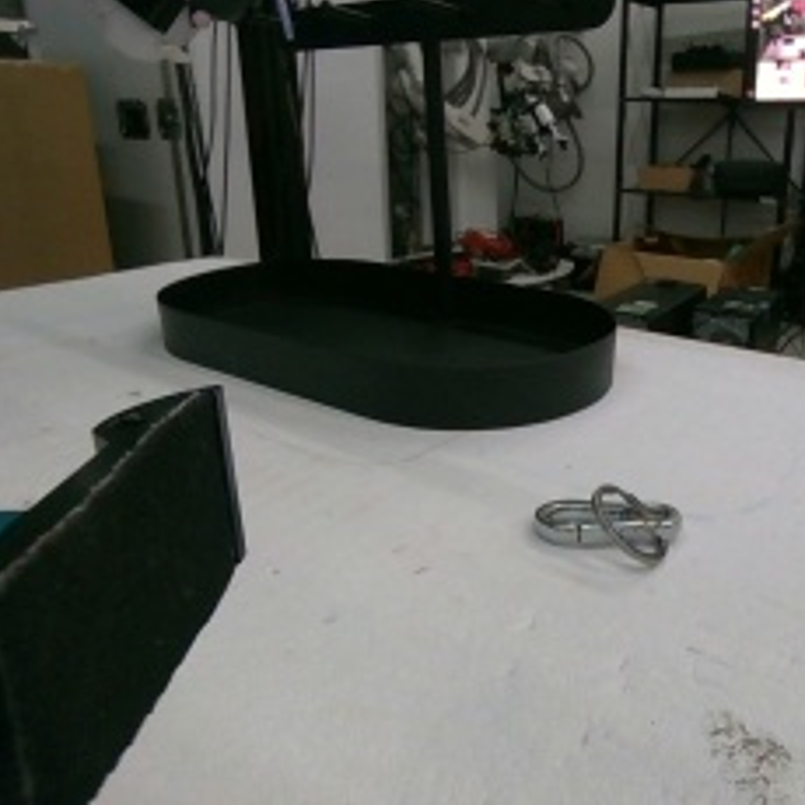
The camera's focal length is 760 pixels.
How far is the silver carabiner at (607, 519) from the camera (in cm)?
26.5
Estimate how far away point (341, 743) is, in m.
0.17
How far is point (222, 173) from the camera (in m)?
2.01
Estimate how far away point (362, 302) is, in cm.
54.1
